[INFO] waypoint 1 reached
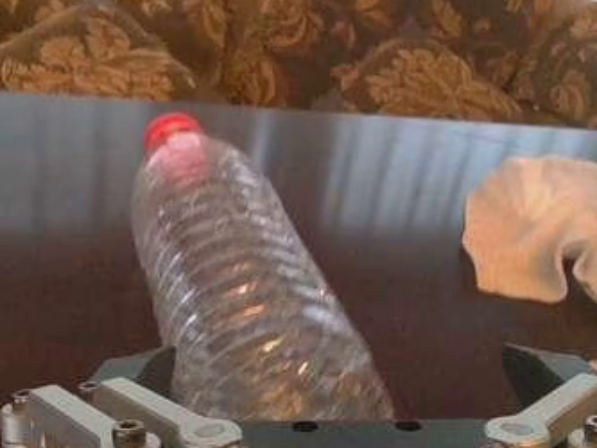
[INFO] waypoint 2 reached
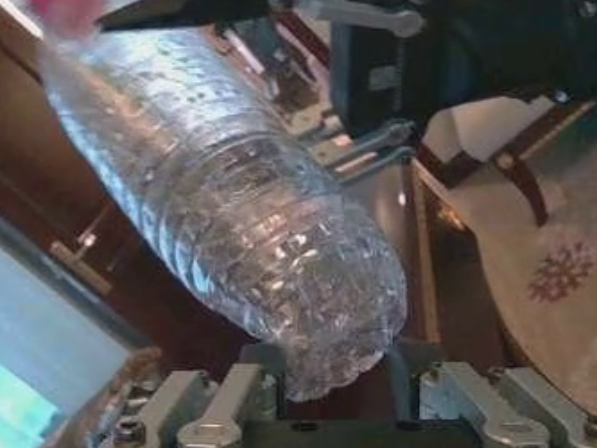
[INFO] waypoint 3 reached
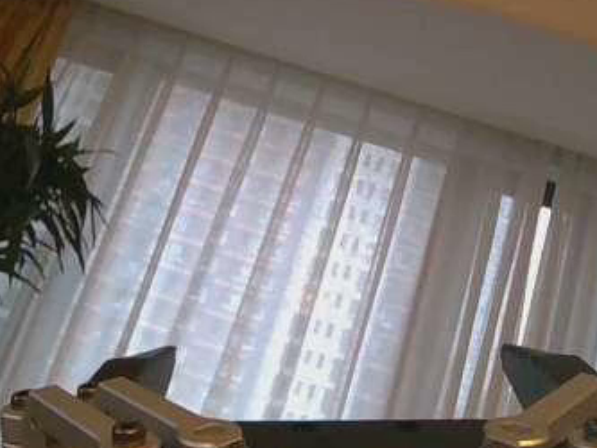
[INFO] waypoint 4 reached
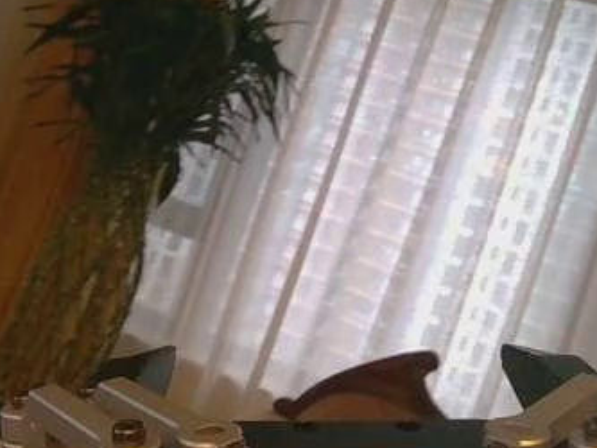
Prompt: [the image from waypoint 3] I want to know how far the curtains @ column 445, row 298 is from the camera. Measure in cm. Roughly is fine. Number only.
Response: 259

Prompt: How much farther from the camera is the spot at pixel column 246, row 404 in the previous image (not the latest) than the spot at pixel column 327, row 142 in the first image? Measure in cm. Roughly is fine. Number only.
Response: 197

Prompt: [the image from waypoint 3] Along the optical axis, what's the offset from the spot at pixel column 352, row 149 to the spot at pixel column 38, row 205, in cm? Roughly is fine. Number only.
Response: -81

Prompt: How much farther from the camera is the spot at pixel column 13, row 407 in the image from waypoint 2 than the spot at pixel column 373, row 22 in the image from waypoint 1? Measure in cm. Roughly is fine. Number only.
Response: 117

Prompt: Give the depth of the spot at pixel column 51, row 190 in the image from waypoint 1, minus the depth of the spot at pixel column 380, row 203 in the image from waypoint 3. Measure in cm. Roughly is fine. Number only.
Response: -227

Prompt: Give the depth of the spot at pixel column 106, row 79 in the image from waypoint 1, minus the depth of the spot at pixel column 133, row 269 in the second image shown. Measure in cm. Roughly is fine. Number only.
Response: -99

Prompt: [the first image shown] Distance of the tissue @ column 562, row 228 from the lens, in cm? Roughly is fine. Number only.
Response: 37

